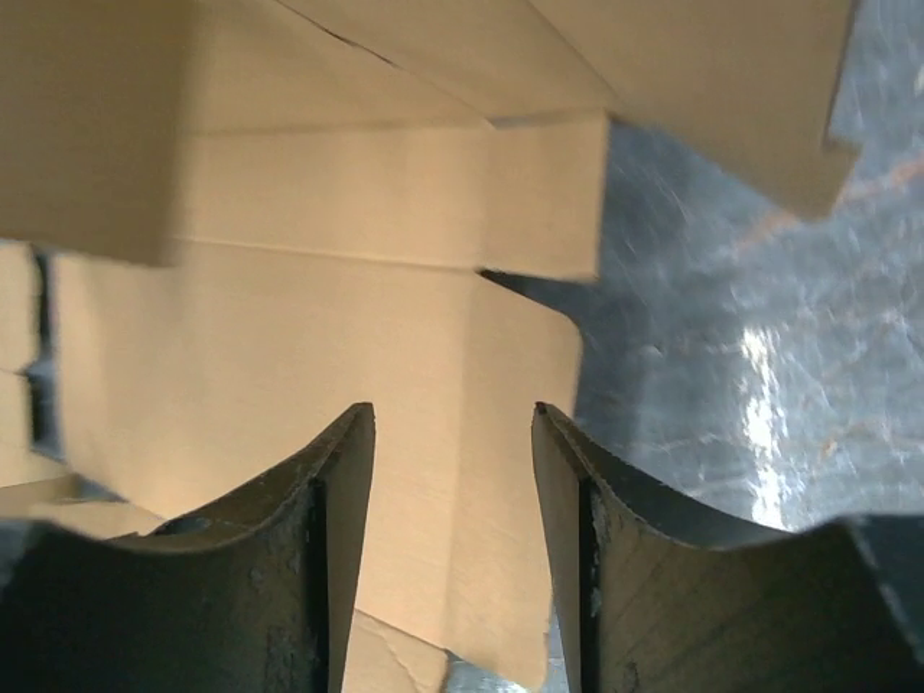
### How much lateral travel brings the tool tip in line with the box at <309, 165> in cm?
7 cm to the left

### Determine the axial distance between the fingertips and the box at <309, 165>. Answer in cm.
18 cm

